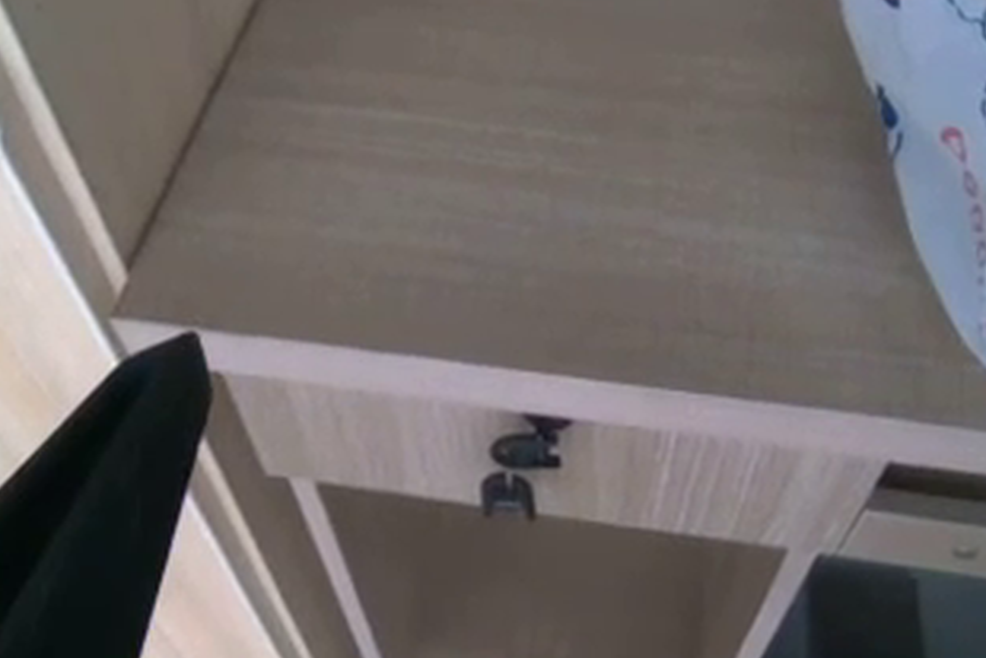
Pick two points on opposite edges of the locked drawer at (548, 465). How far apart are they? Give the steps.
True size ≈ 28.3 cm
Edge pixels: (250, 428), (859, 505)
Apparent size = sqrt((859 - 250)^2 + (505 - 428)^2) = 614 px
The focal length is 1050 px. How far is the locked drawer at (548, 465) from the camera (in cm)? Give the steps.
Depth = focal length * true size / apparent size = 1050 * 28.3 / 614 = 48.4 cm
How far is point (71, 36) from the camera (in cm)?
36.1
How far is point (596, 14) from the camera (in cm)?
51.0
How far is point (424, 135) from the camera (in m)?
0.462
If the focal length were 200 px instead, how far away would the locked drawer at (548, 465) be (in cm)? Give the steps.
Depth = focal length * true size / apparent size = 200 * 28.3 / 614 = 9.2 cm
